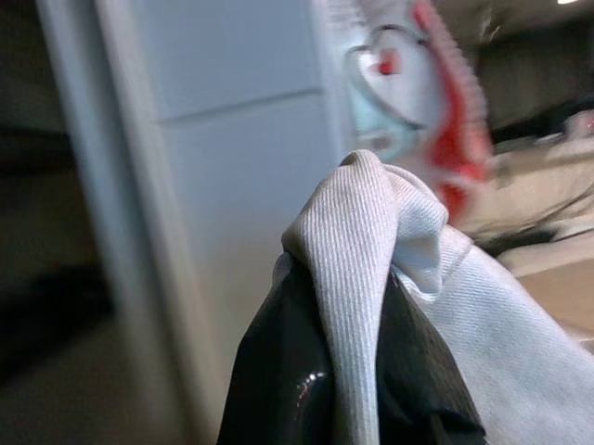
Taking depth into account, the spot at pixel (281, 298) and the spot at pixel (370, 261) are 0.016 metres apart.
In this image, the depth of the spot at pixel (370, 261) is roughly 0.063 metres.
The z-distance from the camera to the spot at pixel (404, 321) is 0.062 metres.
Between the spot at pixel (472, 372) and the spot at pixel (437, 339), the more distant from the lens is the spot at pixel (472, 372).
